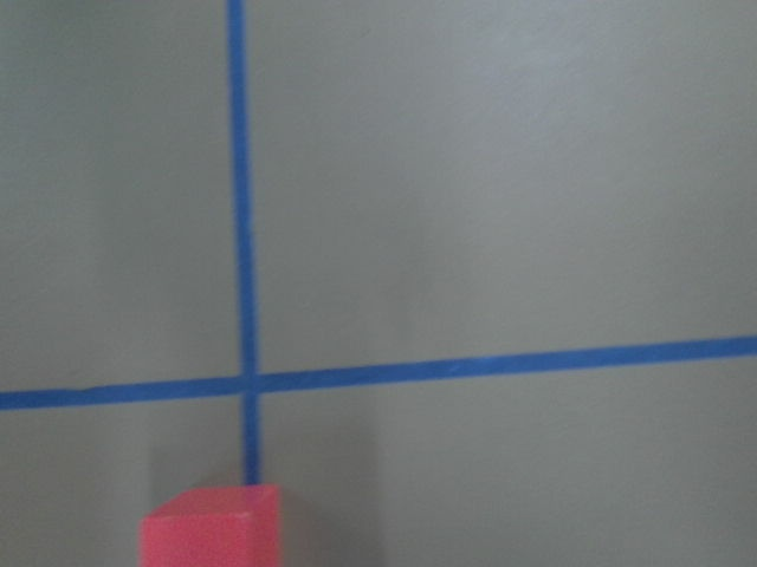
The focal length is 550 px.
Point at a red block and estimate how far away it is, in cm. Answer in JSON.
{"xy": [208, 526], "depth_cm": 24.2}
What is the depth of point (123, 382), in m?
0.302
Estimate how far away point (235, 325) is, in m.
0.300
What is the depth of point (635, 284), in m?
0.285
